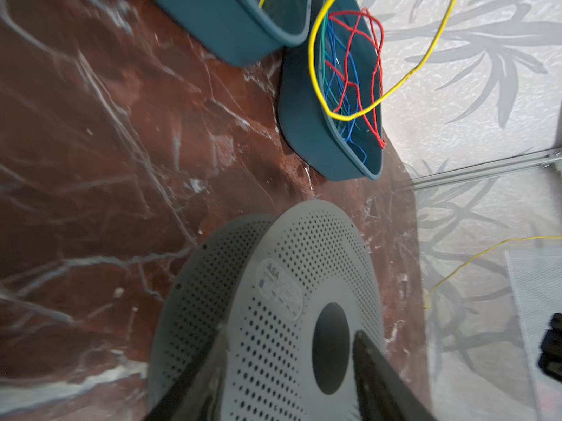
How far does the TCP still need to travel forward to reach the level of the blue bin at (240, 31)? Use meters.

0.150 m.

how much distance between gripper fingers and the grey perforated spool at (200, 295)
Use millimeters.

89 mm.

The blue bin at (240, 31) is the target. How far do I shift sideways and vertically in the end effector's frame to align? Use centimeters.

Left: 3.4 cm, up: 12.0 cm.

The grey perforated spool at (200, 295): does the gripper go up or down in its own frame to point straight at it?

Down.

